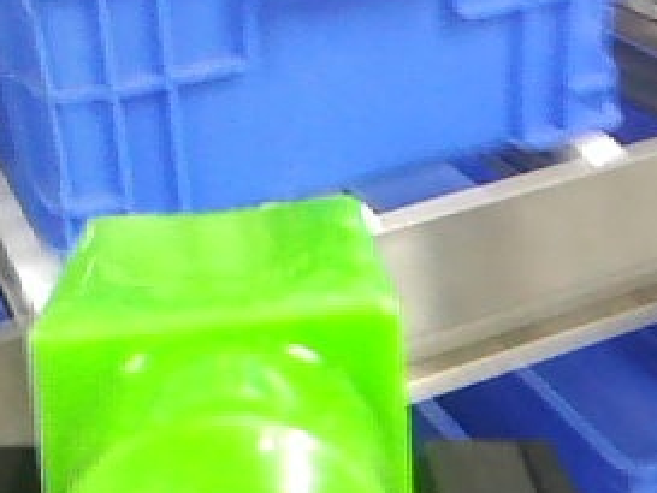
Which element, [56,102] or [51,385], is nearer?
[51,385]

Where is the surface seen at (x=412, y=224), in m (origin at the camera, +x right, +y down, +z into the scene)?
(0.042, -0.011, 0.599)

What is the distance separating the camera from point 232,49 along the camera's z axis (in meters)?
0.55

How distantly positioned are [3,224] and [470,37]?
0.26 m

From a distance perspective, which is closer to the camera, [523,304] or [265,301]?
[265,301]

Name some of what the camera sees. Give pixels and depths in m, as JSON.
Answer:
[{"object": "bright green block", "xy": [215, 359], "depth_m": 0.099}]

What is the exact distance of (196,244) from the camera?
4.82 inches

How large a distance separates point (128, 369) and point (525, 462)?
0.04 m

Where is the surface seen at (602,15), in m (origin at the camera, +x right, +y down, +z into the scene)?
(0.141, -0.120, 0.629)

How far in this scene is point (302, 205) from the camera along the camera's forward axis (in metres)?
0.14

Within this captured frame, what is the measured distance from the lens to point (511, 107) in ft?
2.08

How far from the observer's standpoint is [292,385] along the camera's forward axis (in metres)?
0.10

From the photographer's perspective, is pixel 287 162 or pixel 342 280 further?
pixel 287 162

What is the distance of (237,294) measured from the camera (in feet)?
0.34

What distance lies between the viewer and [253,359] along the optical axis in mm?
99

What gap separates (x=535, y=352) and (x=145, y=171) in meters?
0.23

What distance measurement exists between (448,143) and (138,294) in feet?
1.74

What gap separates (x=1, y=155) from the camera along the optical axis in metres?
0.63
